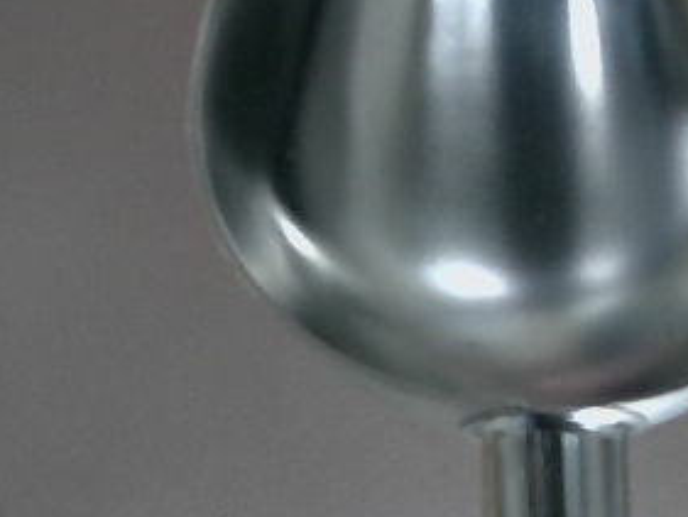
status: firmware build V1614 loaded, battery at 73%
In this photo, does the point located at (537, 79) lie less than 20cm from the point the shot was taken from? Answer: Yes.
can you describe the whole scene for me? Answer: a shiny, silvery metal object with a rounded bottom fills much of the right side, sitting on top of a narrower metal stem. bright highlights and dark streaks reflect off its surface. behind it is a plain, dull grey-brown background.
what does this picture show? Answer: a close-up of a polished metal object with a rounded body on a narrow stem, against a plain greyish background.
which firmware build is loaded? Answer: V1614
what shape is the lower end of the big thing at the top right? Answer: rounded, like a bowl
